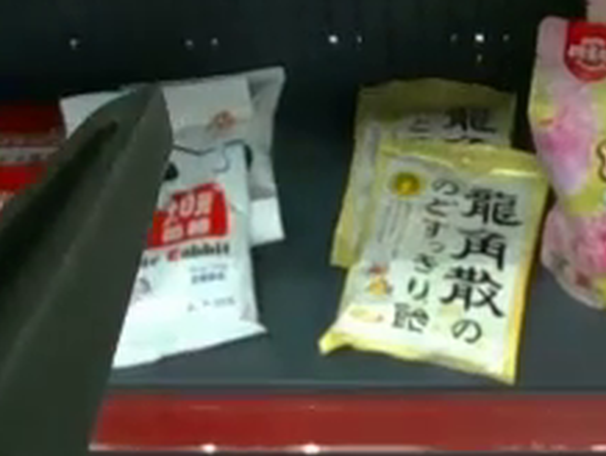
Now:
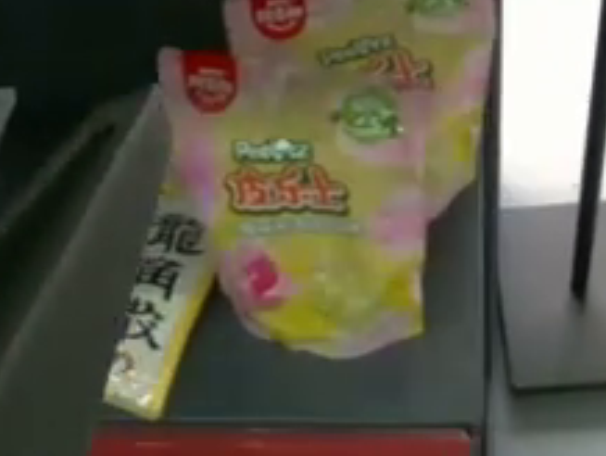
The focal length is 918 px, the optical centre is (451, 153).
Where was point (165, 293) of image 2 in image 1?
[497, 262]
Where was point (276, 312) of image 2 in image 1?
out of view
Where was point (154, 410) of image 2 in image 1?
[508, 375]
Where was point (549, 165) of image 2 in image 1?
out of view
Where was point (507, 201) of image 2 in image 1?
out of view
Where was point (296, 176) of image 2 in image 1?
out of view
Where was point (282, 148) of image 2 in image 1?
out of view
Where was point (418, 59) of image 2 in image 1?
out of view
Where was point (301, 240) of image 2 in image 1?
out of view
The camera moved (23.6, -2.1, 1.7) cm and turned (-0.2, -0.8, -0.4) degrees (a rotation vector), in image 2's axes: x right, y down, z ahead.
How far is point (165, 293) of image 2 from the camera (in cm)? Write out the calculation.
Match in image 1: (497, 262)
Lens distortion: small
Corrected for the turn = (497, 262) rotated by (0.2, 0.8, 0.4) degrees = (509, 259)
Parallax in x = 509 - 165 = 344 px
Pixels from centre = 509 - 451 = 58 px
Depth = (focal length * move right - pixels from centre * move ahead) / parallax = (918 * 23.6 - 58 * 1.7) / 344 = (21664.8 - 98.6) / 344 = 21566.2 / 344 = 62.7 cm
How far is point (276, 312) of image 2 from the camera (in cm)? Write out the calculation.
Match in image 1: out of view, so can't triangulate
Depth by eye ~ 59.8 cm
